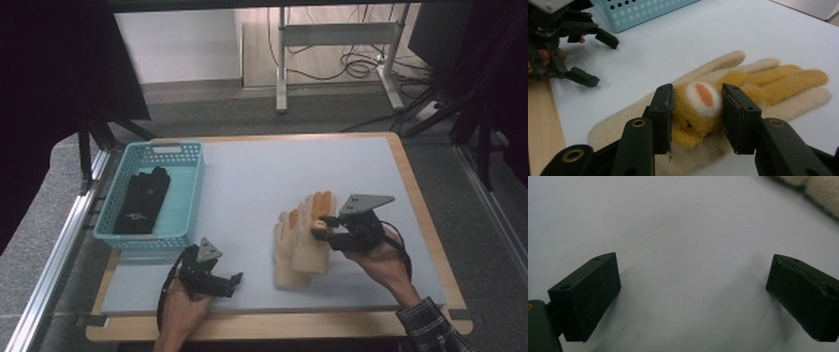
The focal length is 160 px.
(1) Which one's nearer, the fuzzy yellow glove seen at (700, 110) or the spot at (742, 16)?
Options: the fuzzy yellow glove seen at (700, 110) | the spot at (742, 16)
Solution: the fuzzy yellow glove seen at (700, 110)
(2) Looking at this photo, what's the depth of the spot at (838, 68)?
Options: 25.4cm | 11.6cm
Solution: 25.4cm
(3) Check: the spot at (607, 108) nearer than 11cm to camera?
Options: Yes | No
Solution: No
